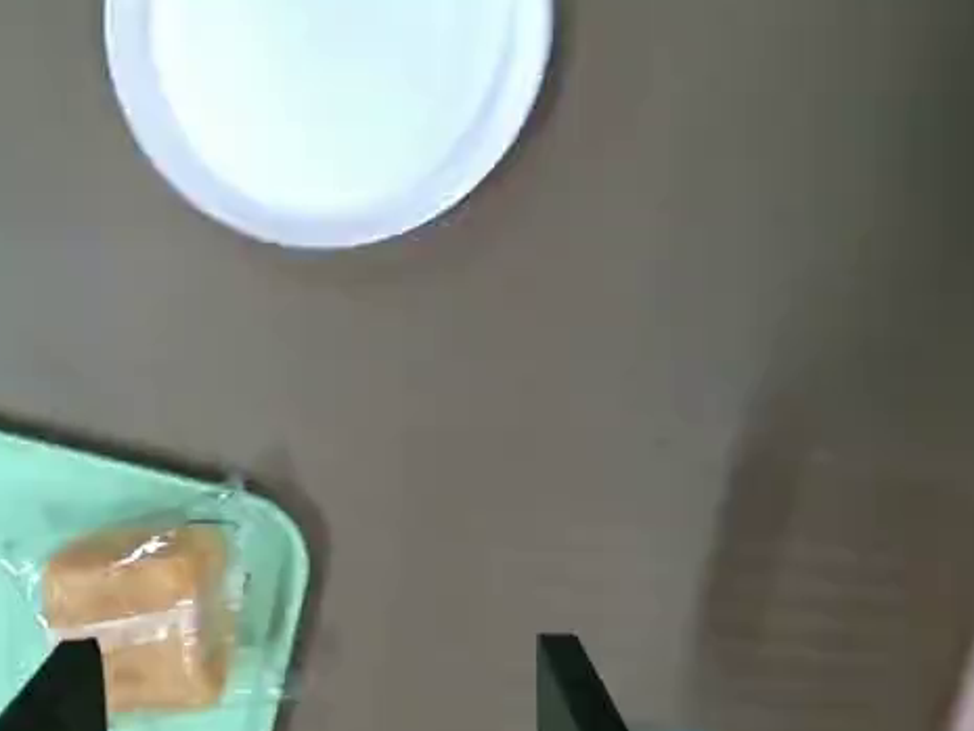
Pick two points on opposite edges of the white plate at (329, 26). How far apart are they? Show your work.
True size: about 18.6 cm
Edges: (107, 52), (547, 52)
Size in pixels = 547 - 107 = 440 px
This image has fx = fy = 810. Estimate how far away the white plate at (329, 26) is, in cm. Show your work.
Depth = focal length * true size / size in pixels = 810 * 18.6 / 440 = 34.2 cm
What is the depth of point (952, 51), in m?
0.336
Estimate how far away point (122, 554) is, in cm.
36.5
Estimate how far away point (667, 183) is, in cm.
35.2
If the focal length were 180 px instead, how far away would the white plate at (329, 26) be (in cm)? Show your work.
Depth = focal length * true size / size in pixels = 180 * 18.6 / 440 = 7.6 cm
